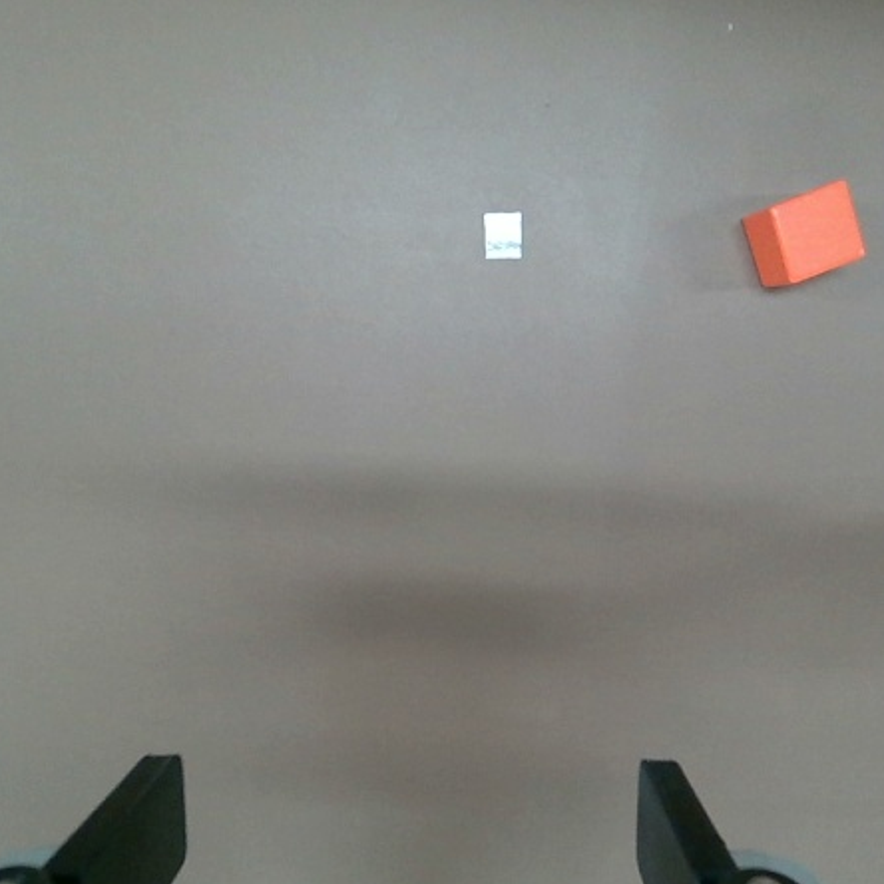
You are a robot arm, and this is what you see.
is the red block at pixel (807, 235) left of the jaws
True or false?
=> false
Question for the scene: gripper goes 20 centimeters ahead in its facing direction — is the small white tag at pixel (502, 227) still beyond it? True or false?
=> true
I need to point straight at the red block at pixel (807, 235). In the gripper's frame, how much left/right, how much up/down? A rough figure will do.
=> right 22 centimeters; up 19 centimeters
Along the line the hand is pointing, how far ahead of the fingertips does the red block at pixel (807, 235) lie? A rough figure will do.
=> 33 centimeters
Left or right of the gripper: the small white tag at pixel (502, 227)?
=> right
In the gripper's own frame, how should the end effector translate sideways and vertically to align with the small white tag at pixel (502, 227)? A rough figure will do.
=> right 4 centimeters; up 20 centimeters
